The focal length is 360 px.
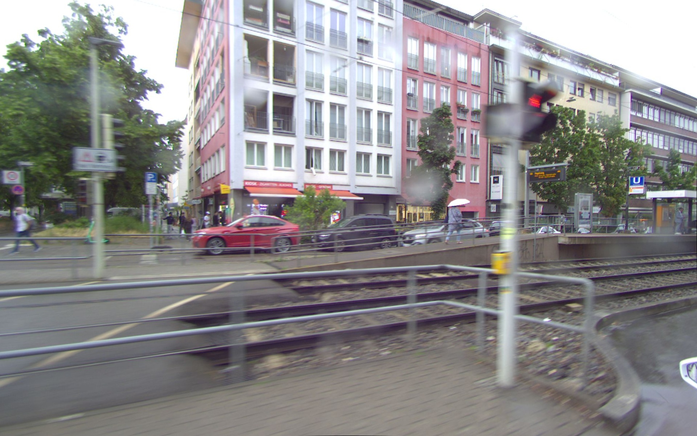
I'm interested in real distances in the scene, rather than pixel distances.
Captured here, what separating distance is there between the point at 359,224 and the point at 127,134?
1510 centimetres

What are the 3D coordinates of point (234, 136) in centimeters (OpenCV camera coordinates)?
(-665, -461, 2035)

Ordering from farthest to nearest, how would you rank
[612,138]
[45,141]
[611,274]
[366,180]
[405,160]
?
[612,138] > [405,160] > [366,180] > [45,141] > [611,274]

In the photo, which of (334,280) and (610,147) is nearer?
(334,280)

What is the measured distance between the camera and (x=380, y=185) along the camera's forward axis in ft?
83.1

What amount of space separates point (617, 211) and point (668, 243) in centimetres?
2258

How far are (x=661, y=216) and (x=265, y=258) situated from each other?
1087 inches

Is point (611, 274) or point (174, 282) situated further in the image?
point (611, 274)

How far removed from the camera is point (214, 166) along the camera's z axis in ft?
83.0

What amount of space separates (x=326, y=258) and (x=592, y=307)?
22.8ft

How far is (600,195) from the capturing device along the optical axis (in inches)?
1314

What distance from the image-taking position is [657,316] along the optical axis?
21.0 feet

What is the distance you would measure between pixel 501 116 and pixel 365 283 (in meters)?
6.17

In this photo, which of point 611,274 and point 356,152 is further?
point 356,152

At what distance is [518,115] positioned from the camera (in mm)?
3130

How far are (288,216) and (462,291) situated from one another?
13.1 m

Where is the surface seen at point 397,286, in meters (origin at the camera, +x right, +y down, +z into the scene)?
(1.14, 1.54, 8.76)

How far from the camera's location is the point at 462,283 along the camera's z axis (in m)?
9.23

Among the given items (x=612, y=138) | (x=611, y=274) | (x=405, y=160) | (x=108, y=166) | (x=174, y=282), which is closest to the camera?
(x=174, y=282)

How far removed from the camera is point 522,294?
8.11m

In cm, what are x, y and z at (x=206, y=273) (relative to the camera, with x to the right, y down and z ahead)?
(-361, 127, 894)

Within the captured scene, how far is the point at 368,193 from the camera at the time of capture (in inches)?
1016

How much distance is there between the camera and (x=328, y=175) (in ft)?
77.3
